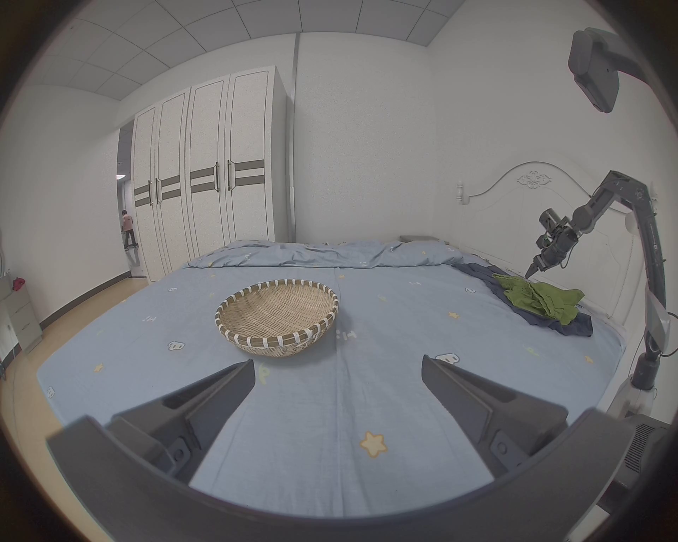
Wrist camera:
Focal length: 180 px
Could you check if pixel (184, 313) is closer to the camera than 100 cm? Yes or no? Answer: Yes.
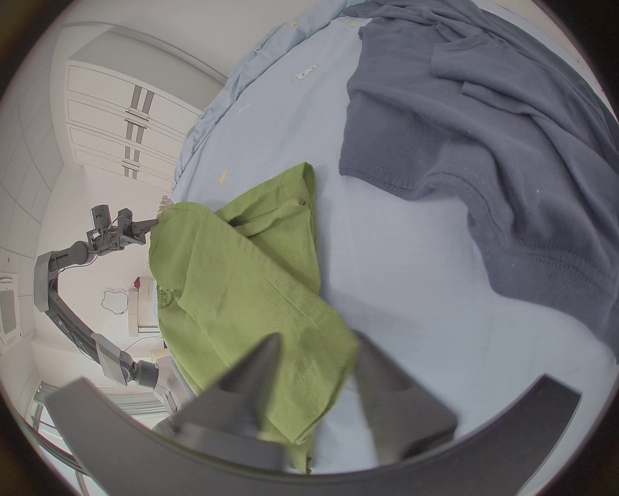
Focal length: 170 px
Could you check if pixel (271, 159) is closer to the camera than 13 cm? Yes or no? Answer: No.
